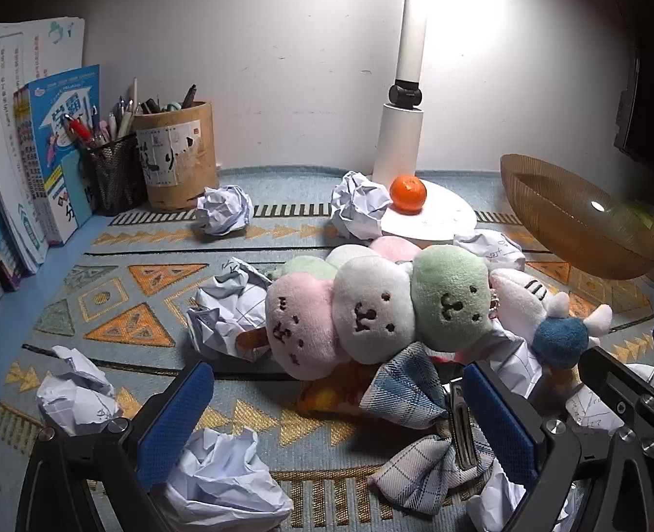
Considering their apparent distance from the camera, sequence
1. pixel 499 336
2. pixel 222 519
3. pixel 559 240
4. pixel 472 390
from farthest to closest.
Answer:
pixel 559 240
pixel 499 336
pixel 472 390
pixel 222 519

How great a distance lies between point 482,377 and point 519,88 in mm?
442

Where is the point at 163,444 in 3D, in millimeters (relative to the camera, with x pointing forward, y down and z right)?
(66, 52, -49)

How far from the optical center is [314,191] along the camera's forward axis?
1.193ft

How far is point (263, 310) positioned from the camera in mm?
174

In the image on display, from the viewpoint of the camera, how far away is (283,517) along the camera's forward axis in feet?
0.262

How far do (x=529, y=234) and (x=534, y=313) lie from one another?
232 mm

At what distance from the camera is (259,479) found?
8.4 centimetres

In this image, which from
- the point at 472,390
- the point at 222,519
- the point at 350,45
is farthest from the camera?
the point at 350,45

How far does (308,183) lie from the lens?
0.380 m

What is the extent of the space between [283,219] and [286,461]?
236mm

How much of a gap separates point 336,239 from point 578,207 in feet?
1.364

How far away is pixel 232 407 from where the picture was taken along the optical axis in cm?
14.7

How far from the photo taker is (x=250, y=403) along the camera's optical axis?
151 mm

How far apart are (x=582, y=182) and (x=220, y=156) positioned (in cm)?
57.1

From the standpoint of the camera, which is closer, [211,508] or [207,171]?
[211,508]

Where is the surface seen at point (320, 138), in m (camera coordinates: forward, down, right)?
(0.370, -0.169, -0.009)

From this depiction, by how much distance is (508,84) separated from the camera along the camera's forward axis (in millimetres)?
315

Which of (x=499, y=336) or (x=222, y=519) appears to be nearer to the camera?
(x=222, y=519)

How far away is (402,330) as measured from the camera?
12.3cm

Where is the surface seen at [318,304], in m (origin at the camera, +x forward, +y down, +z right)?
(0.134, 0.018, -0.004)

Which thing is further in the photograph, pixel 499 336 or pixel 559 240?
pixel 559 240

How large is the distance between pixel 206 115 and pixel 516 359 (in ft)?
1.176
